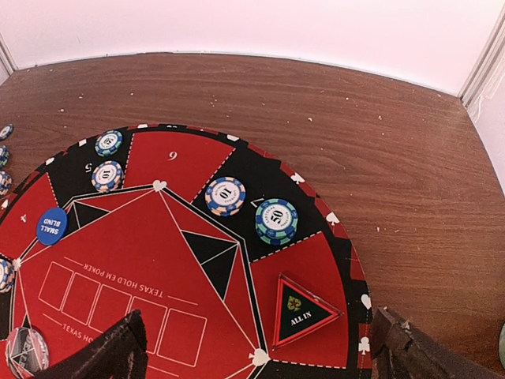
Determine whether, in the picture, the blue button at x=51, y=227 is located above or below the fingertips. Above.
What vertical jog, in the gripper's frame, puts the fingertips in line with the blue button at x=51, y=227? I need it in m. Down: 0.053 metres.
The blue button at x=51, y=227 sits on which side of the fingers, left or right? Left.
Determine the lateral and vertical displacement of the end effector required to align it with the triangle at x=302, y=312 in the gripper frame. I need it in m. Right: 0.038 metres; down: 0.096 metres.
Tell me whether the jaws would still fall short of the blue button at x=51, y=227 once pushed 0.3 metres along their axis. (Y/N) N.
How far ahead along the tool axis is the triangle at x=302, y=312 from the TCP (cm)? 8.8 centimetres.
